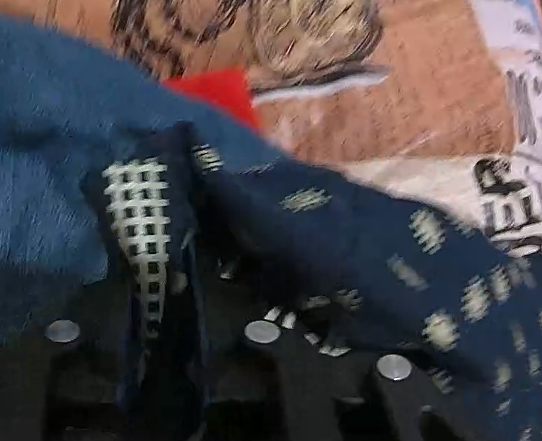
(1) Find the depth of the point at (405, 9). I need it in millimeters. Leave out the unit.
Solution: 312
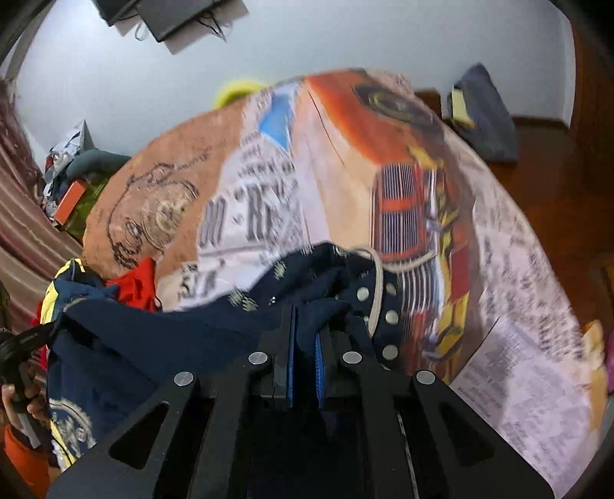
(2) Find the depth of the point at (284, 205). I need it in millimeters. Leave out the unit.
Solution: 233
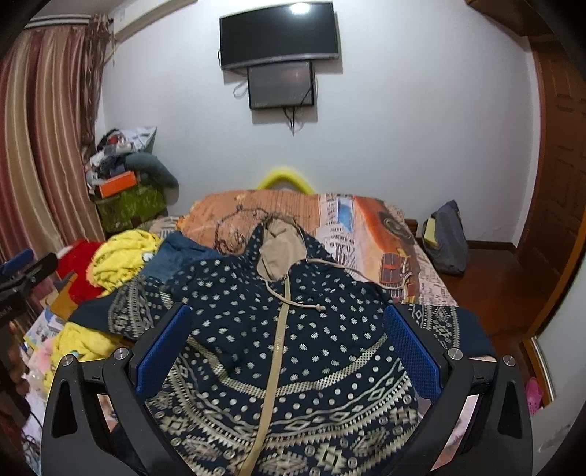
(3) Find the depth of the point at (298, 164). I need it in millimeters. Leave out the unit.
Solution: 1381
